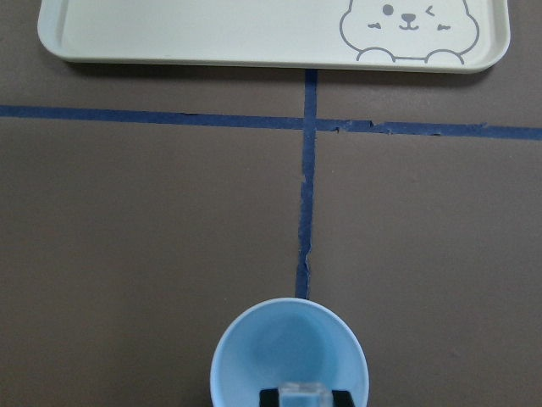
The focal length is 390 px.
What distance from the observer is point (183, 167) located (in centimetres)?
30.3

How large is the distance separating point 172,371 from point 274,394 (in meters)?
0.14

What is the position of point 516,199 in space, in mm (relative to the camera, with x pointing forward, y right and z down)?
(290, 181, -2)

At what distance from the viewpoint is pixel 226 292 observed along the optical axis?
0.925 ft

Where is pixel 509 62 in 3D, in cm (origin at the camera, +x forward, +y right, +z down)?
(31.4, 19.1, -11.2)

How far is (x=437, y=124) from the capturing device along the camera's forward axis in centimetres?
30.4

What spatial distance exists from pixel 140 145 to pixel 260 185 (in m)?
0.10

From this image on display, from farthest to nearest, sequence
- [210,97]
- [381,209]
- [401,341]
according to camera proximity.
1. [210,97]
2. [381,209]
3. [401,341]

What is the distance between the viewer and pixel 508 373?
0.868 feet

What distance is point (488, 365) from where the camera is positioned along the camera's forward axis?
266 mm

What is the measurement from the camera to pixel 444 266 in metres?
0.28

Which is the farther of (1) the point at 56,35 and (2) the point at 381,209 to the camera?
(1) the point at 56,35

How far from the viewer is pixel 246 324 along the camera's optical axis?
21.5 centimetres

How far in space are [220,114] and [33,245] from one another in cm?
17.2

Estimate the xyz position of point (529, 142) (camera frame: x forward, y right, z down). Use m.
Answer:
(0.299, 0.197, -0.046)

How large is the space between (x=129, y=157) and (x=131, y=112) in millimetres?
38

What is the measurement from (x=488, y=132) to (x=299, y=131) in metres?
0.14

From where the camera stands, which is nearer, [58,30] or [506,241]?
[506,241]

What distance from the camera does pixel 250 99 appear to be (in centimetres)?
31.3

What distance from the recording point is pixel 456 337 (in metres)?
0.27

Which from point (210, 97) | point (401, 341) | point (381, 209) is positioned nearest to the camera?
point (401, 341)

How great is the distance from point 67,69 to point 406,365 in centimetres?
34.7

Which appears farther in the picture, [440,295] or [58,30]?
[58,30]
